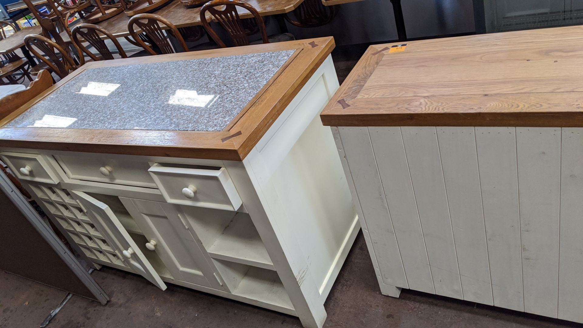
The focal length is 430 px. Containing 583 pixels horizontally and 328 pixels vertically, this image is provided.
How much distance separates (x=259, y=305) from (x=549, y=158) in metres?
1.09

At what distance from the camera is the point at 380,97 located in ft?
3.55

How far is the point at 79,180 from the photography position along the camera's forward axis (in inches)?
63.6

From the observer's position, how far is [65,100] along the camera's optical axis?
177 centimetres

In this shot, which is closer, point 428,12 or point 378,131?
point 378,131

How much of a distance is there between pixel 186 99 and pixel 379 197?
0.69m

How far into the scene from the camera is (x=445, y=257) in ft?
4.14

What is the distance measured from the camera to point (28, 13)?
675 cm

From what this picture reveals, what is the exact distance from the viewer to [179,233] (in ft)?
4.92

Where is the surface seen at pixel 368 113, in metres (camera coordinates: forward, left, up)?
(1.03, -0.19, 0.12)

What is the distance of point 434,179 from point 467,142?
15 cm

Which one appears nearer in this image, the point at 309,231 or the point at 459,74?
the point at 459,74

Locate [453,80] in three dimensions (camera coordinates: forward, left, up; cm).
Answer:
(105, -40, 21)

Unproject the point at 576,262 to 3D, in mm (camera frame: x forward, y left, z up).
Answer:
(1059, -707, -245)

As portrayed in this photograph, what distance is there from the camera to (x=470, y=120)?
924 mm

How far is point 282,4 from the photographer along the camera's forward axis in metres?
2.71

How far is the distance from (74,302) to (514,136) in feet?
6.42

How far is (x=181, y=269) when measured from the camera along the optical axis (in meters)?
1.69

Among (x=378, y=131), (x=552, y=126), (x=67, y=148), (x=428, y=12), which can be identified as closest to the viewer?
(x=552, y=126)

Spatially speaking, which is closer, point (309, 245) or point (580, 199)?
point (580, 199)

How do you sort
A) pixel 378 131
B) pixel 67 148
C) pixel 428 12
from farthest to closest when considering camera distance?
1. pixel 428 12
2. pixel 67 148
3. pixel 378 131

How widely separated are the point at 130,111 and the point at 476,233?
1.16 m

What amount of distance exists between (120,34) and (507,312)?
310 centimetres
